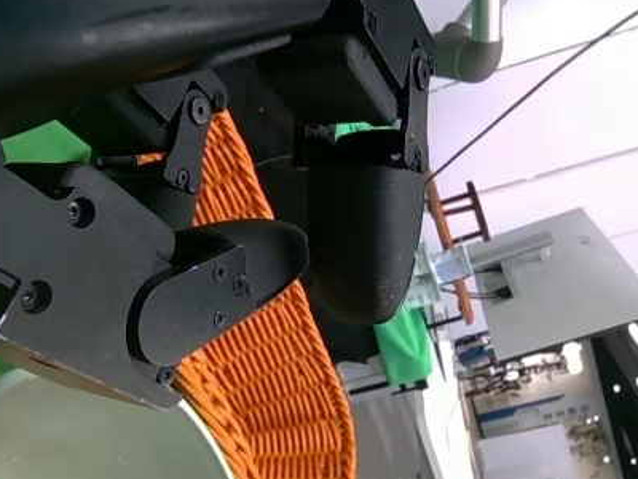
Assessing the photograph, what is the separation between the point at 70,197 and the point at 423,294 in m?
0.962

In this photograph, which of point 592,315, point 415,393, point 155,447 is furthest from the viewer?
point 592,315

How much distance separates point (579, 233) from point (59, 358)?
5.319 ft

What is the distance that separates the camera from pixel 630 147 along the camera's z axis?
1947mm

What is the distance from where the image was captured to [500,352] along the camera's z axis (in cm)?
132.9

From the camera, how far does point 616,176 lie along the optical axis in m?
2.011

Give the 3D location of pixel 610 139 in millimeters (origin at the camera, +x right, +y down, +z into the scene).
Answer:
(935, -319, 1947)

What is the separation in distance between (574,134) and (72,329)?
2077mm

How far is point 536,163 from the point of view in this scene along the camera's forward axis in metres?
2.006

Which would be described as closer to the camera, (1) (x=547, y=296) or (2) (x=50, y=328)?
(2) (x=50, y=328)

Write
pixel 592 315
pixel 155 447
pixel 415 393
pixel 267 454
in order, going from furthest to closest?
1. pixel 592 315
2. pixel 415 393
3. pixel 267 454
4. pixel 155 447

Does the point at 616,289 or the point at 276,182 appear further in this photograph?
the point at 616,289

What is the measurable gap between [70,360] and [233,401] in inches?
14.54

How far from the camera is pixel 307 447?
1.525 feet

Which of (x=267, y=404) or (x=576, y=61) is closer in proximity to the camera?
(x=267, y=404)

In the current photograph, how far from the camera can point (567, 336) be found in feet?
4.217

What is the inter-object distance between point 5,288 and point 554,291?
4.741 ft

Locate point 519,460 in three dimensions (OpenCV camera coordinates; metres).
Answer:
(1.648, 1.811, 5.223)

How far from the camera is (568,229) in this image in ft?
5.223

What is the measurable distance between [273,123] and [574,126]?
1405 millimetres

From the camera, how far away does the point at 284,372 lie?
0.465 m

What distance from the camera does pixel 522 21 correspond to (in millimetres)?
1866

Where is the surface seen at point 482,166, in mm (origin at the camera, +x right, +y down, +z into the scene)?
(540, -240, 2036)
